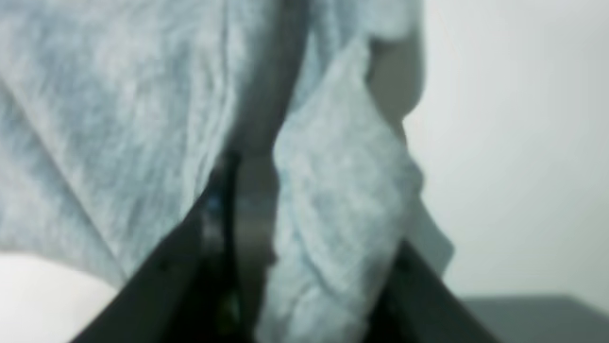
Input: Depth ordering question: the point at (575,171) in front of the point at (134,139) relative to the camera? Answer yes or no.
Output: yes
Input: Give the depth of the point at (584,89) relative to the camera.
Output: 115 millimetres
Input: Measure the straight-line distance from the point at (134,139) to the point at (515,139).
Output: 93 millimetres
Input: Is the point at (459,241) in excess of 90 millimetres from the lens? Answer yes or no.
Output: yes
